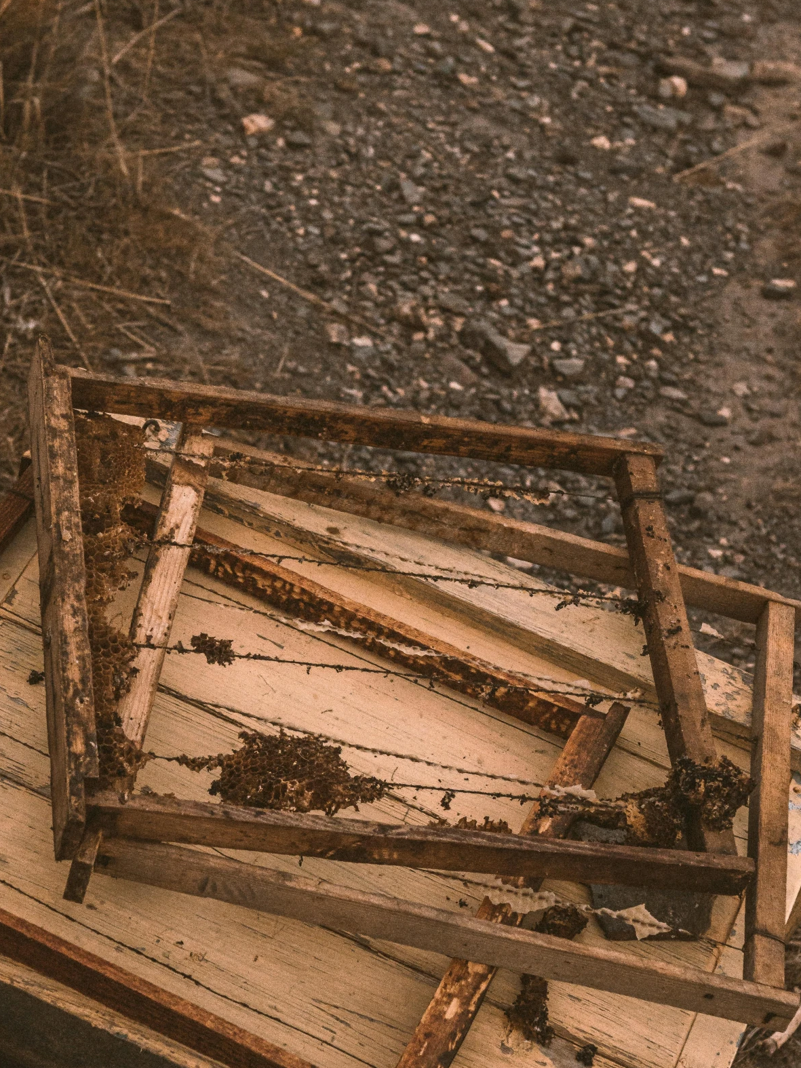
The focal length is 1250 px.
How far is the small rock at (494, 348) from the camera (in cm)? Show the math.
Endpoints: (463, 325), (523, 363)
True size ≈ 25.6 cm
Apparent size = √((523 − 463)² + (363 − 325)²) = 71 px
Depth = focal length × true size ÷ apparent size = 1250 × 25.6 ÷ 71 = 450.7 cm
